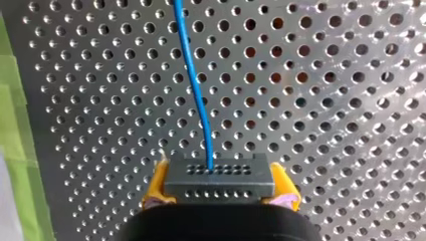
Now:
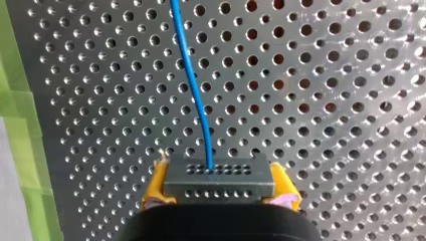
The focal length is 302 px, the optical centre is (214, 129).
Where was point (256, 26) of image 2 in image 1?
[255, 16]
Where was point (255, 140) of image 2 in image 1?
[250, 133]
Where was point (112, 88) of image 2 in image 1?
[104, 77]
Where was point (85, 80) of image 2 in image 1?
[77, 68]
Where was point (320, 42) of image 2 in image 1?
[319, 35]
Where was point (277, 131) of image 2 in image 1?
[273, 124]
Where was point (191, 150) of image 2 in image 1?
[185, 142]
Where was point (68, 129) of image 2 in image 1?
[59, 117]
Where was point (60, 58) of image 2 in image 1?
[51, 44]
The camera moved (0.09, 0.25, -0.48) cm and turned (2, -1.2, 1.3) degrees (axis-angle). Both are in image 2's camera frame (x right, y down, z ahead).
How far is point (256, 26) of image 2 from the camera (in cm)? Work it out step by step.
Same point in image 1: (255, 16)
Lens distortion: small
Without the rotation = (255, 16) rotated by (-2, 1.2, -1.3) degrees = (258, 27)
Disparity in x = 258 − 256 = 2 px, too small to triangulate
Depth ≈ 23.3 cm
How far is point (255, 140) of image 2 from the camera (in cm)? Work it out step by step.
Same point in image 1: (250, 133)
Lens distortion: small
Without the rotation = (250, 133) rotated by (-2, 1.2, -1.3) degrees = (257, 143)
Disparity in y = 143 − 140 = 3 px, too small to triangulate
Depth ≈ 26.4 cm
